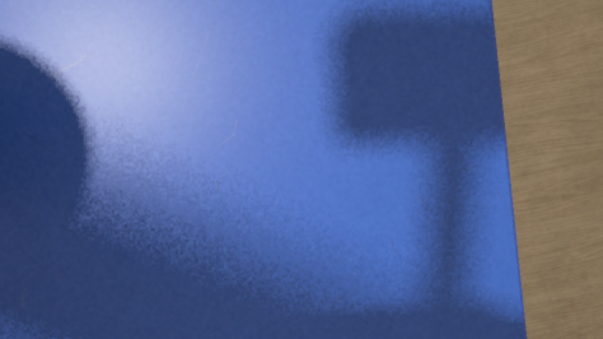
Point [331, 129] appears at a camera distance of 0.204 m.
From the lens, point [174, 78] is about 0.195 m away.
Looking through the camera, point [377, 317] is about 0.219 m away.
In this image, the depth of point [32, 79] is roughly 0.189 m.
Measured from the camera, point [442, 148] is 0.210 m away.
Relative to the camera, point [307, 60] sits at a depth of 0.199 m.
The distance between the camera and point [124, 315] comes out to 0.207 m.
